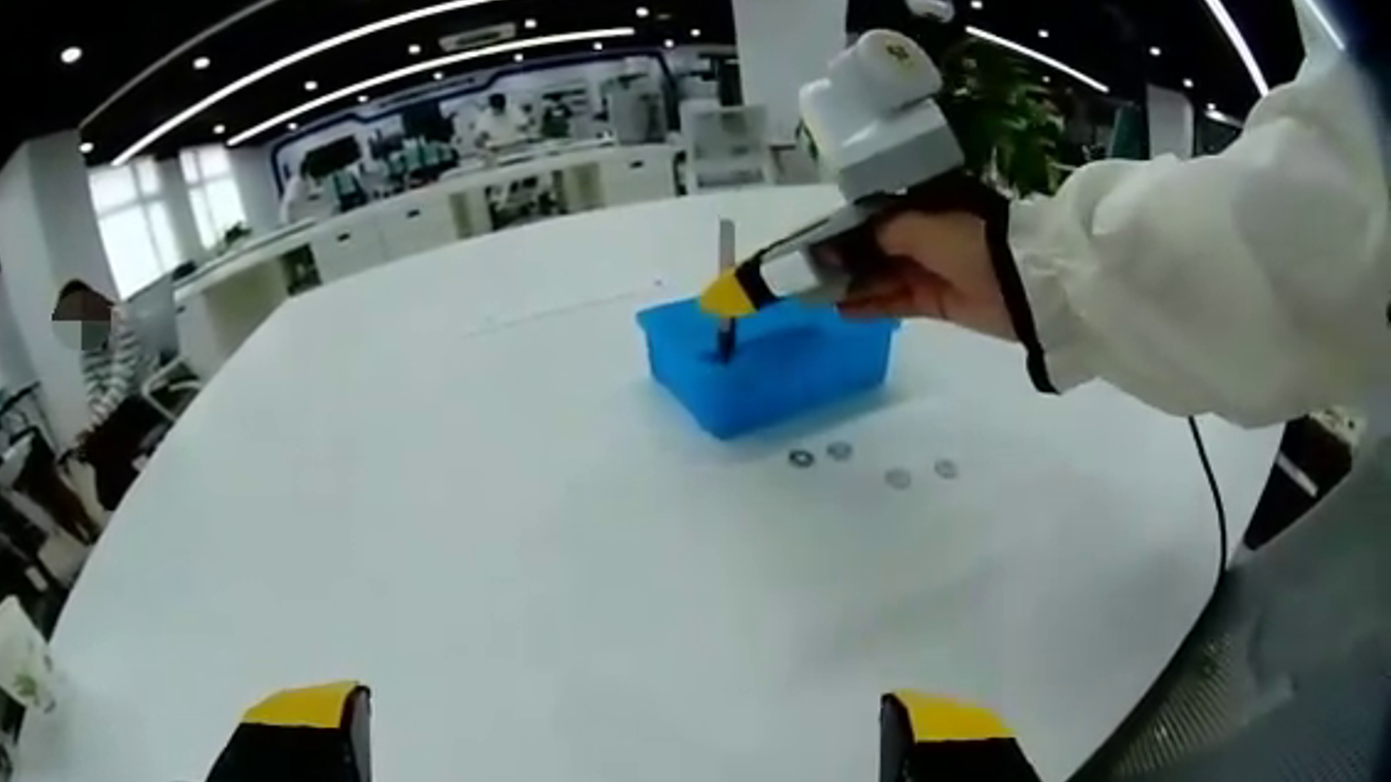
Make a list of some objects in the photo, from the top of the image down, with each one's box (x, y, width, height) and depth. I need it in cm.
1. office chair: [681, 101, 96, 94]; 246.0 cm
2. white cabinet: [602, 146, 74, 61]; 244.8 cm
3. white cabinet: [375, 197, 84, 64]; 230.3 cm
4. white cabinet: [311, 217, 76, 67]; 226.3 cm
5. blue plastic bin: [636, 298, 264, 141]; 31.8 cm

